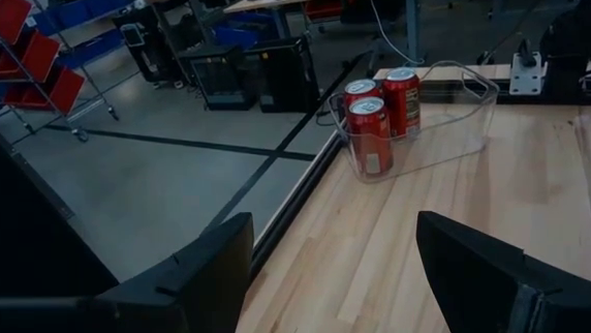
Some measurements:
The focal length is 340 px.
Tell me the distance from the viewpoint to pixel (x=511, y=133). I need it in feet. Answer: 1.9 ft.
Depth reading at pixel (x=261, y=214)? I need it in feet. Answer: 6.3 ft.
Roughly how far is pixel (x=89, y=32) from pixel (x=439, y=186) in the actual scene? I need it in feet. Answer: 19.5 ft.
What's nearer the camera in this picture, pixel (x=439, y=186) or pixel (x=2, y=73)? Answer: Pixel (x=439, y=186).
Calculate the distance from pixel (x=261, y=214) to pixel (x=511, y=133). I need it in feet. Answer: 4.9 ft.
depth of pixel (x=463, y=97)
I need it in feet. Answer: 2.1 ft.
How far is pixel (x=90, y=115) from where the picture was taken? I need it in feet. Answer: 13.6 ft.
Let me know the depth of pixel (x=89, y=32). I need it in feet. Answer: 16.5 ft.
